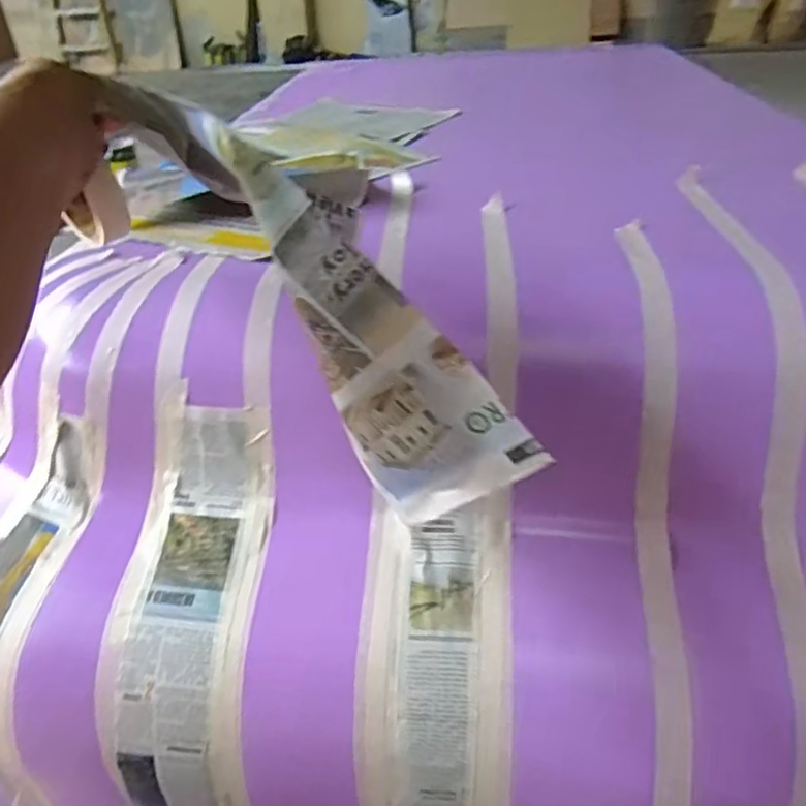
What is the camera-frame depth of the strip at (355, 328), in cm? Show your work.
Edge pixels: (110, 79), (448, 513)
Physical size parallel to the image plane: about 36.7 cm
Size in pixels = sqrt((448 - 110)^2 + (513 - 79)^2) = 550 px
Focal length: about 630 px
Depth = focal length * physical size / size in pixels = 630 * 36.7 / 550 = 42.0 cm
